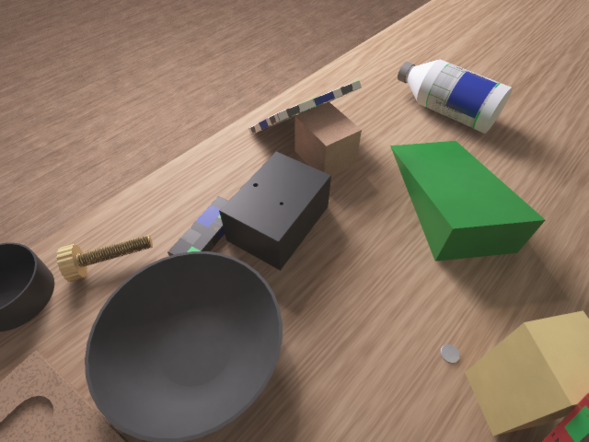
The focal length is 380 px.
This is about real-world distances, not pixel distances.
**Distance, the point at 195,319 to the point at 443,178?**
33.4 centimetres.

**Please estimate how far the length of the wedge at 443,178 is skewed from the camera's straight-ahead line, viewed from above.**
6 deg.

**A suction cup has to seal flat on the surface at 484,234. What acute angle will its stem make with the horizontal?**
0 deg.

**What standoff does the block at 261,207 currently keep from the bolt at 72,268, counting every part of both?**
8.1 centimetres.

